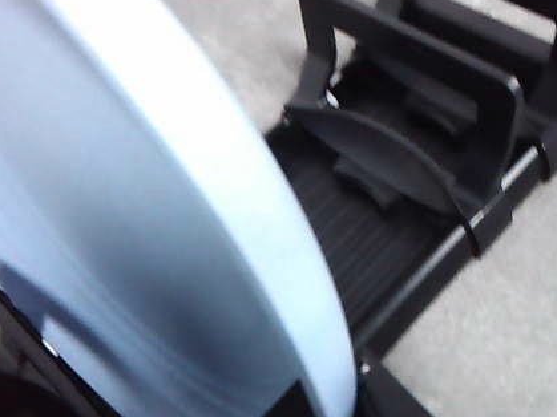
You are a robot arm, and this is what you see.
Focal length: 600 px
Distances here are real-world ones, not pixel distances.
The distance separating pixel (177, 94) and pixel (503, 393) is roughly 19.2cm.
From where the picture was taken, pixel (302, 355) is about 8.5cm away.
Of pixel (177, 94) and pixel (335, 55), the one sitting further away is pixel (335, 55).
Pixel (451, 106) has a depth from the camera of 27.6cm.
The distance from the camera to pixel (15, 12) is 11.5cm.
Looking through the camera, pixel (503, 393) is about 21.7cm away.
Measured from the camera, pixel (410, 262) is 24.3cm away.
